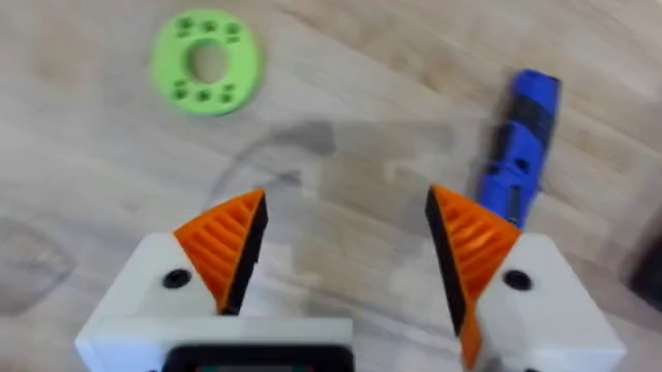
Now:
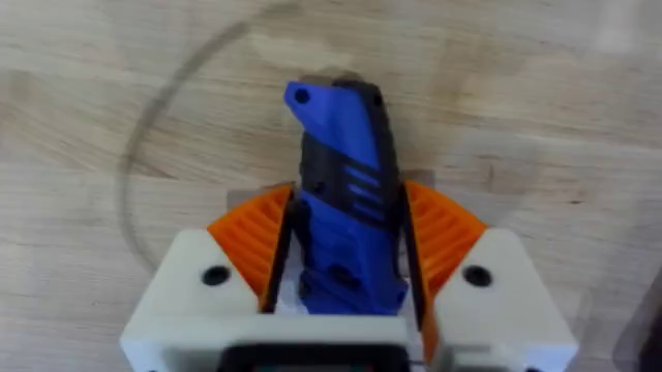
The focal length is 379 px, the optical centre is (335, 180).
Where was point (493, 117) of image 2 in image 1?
[590, 110]
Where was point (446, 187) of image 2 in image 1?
[559, 140]
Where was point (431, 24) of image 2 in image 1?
[574, 56]
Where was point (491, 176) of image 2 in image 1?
[582, 141]
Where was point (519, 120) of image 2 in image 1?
[601, 116]
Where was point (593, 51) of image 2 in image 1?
[640, 93]
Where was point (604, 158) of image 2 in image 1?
[635, 150]
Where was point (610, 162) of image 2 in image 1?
[637, 153]
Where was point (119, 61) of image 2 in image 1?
[431, 24]
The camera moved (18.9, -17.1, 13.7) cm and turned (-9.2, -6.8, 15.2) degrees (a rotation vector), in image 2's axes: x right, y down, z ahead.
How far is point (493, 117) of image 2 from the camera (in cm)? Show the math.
In image 1: (590, 110)
Lens distortion: small
Corrected for the turn = (590, 110) rotated by (9.2, 6.8, -15.2) degrees = (639, -48)
Disparity in y = -48 - 117 = -165 px
Pixels from centre = -48 - 180 = -228 px
Depth = (focal length · move down - pixels from centre · move ahead) / disparity = (379 · (-17.1) - (-228) · 13.7) / (-165) = (-6480.9 - (-3123.6)) / (-165) = -3357.3 / (-165) = 20.3 cm
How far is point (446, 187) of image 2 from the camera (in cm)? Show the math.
In image 1: (559, 140)
Lens distortion: small
Corrected for the turn = (559, 140) rotated by (9.2, 6.8, -15.2) degrees = (607, -1)
Disparity in y = -1 - 187 = -188 px
Pixels from centre = -1 - 180 = -181 px
Depth = (focal length · move down - pixels from centre · move ahead) / disparity = (379 · (-17.1) - (-181) · 13.7) / (-188) = (-6480.9 - (-2479.7)) / (-188) = -4001.2 / (-188) = 21.3 cm
